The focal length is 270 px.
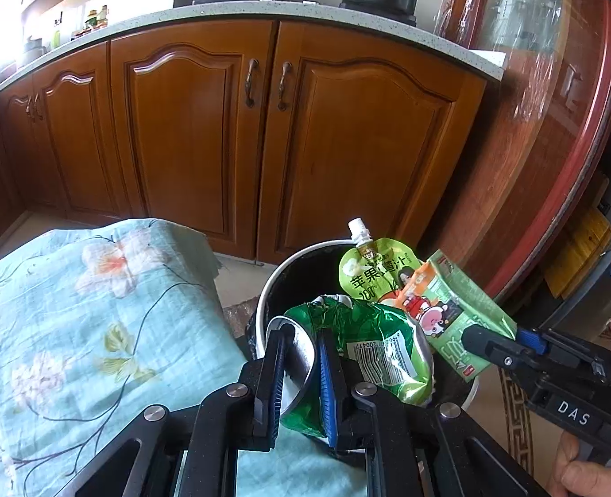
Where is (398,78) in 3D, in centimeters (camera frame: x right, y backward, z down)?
(19.0, -45.6, -35.1)

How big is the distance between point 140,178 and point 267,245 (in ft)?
1.480

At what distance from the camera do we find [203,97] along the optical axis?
528mm

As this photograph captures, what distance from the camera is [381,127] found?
1.759 feet

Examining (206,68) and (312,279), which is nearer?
(312,279)

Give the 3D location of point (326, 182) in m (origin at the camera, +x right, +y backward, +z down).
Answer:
(0.051, -0.649, -0.160)

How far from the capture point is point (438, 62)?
1.345ft

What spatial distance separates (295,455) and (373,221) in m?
0.629

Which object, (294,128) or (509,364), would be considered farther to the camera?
(294,128)

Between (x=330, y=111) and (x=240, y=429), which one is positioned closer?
(x=240, y=429)

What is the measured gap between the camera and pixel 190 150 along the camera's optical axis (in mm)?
626

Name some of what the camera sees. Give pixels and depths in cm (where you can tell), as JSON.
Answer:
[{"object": "carton", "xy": [452, 306], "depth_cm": 15.7}, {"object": "red-brown cabinet", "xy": [554, 151]}, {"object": "light blue flowered cloth", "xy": [53, 319]}, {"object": "crushed green can", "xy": [368, 341], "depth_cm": 12.8}, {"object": "white-rimmed trash bin", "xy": [292, 262], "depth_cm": 24.4}]

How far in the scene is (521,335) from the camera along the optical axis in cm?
14.3

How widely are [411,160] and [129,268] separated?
58.4 centimetres

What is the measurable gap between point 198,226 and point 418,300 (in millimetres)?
748

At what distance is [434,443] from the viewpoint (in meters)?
0.058

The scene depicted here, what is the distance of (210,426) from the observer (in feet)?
0.191

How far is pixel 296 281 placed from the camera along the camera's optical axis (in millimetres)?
250
